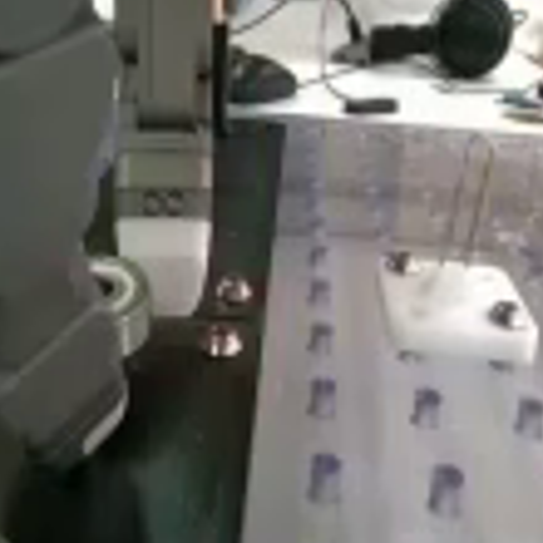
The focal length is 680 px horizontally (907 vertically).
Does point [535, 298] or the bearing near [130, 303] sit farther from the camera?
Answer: Point [535, 298].
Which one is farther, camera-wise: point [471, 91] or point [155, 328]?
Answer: Point [471, 91].
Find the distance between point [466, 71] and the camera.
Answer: 93.1 centimetres.
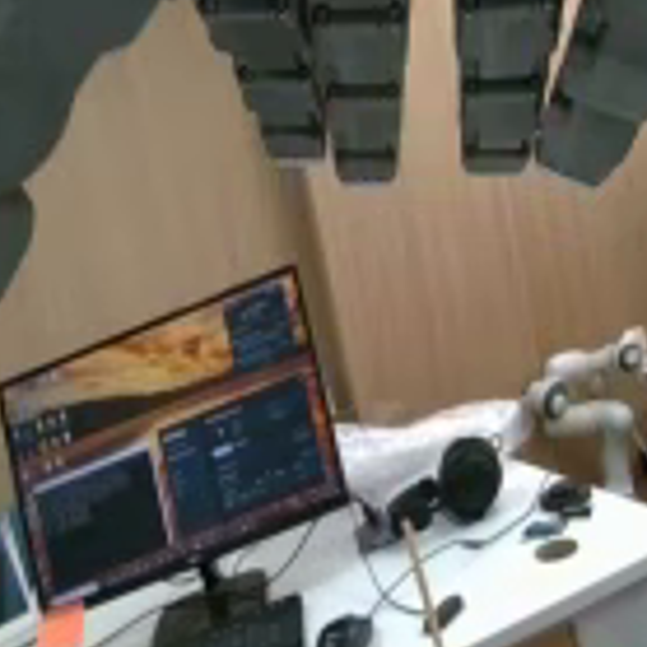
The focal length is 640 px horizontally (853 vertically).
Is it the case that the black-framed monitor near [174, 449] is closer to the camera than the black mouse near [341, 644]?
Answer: No.
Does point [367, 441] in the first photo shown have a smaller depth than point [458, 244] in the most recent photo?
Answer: Yes.
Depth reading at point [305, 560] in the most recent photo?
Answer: 112.2 centimetres.
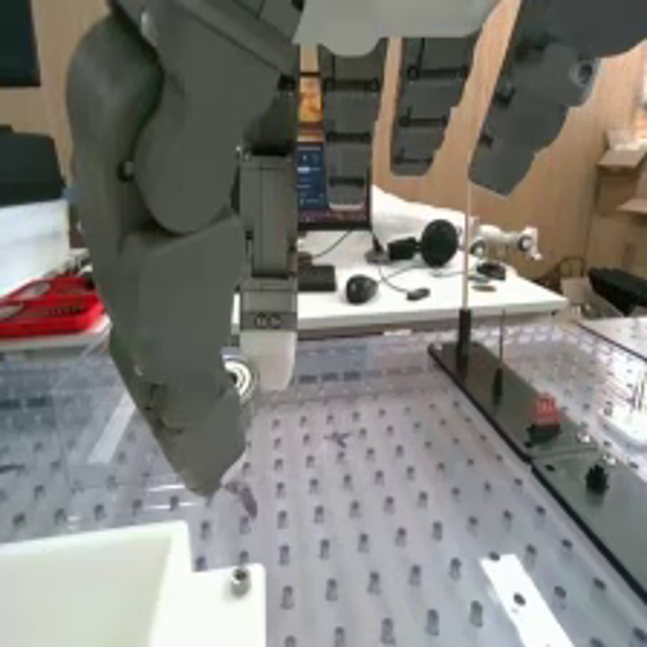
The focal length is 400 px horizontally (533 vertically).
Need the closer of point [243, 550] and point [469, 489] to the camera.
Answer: Point [243, 550].
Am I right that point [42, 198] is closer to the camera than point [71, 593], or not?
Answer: No.
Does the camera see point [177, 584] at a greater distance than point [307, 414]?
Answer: No.
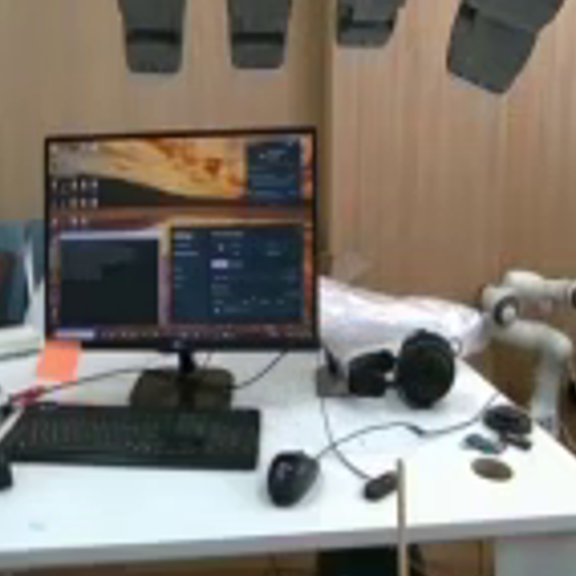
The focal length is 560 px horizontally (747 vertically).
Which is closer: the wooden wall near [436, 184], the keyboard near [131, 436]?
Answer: The keyboard.
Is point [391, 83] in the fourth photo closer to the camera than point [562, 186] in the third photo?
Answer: Yes.
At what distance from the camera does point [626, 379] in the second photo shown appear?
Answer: 288.3 centimetres.
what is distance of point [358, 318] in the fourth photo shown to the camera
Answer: 113.0 centimetres.
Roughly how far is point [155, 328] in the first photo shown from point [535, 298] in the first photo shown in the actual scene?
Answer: 12.2 centimetres.
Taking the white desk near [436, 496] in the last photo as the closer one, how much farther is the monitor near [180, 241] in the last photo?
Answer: 21.6 centimetres.
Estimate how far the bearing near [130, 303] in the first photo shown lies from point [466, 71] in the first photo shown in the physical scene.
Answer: 87.6 centimetres.
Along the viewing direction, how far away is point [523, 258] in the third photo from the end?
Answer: 281.4 centimetres.
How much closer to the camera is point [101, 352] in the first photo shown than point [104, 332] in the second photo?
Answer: 249.6 centimetres.
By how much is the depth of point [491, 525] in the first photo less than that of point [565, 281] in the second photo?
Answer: 273.0 centimetres.
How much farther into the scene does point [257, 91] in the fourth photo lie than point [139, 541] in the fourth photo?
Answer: 191.7 centimetres.
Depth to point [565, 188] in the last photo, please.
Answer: 280.3 centimetres.
